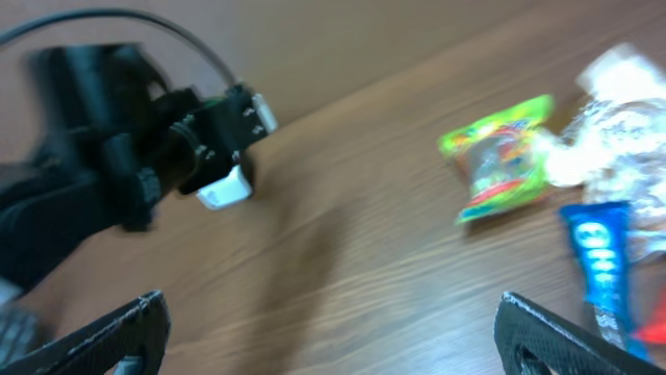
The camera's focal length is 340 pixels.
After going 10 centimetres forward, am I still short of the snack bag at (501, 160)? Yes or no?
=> Yes.
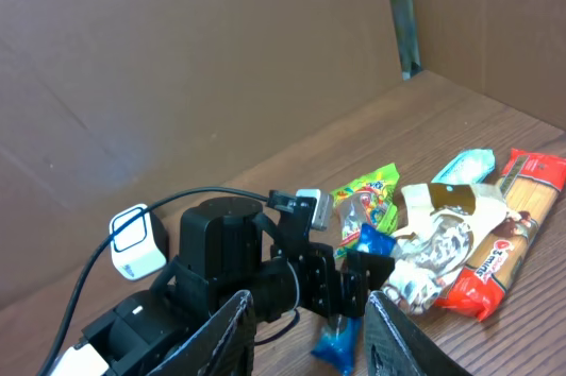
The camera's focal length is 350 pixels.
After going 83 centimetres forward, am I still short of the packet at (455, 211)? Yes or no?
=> No.
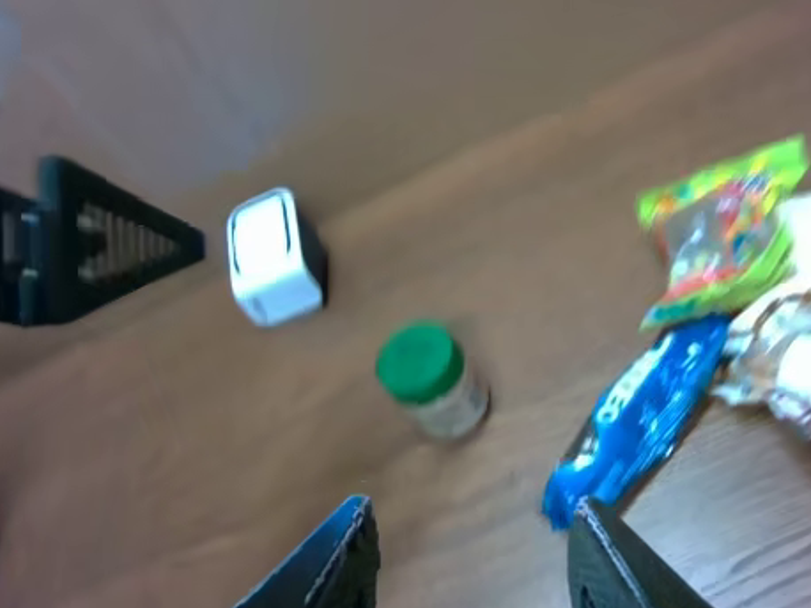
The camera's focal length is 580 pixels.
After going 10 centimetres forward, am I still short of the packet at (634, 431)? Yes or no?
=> Yes.
